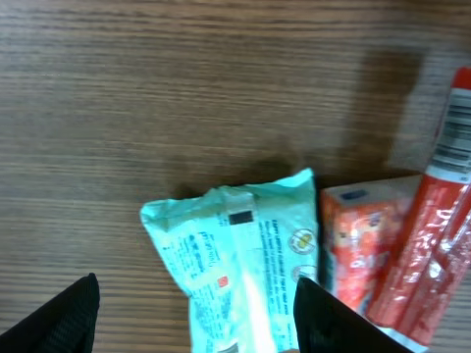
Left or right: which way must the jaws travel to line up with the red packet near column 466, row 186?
right
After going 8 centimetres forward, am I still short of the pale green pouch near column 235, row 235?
no
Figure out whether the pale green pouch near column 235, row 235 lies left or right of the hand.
right
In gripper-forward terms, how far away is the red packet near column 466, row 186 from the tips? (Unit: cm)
roughly 2.8 centimetres
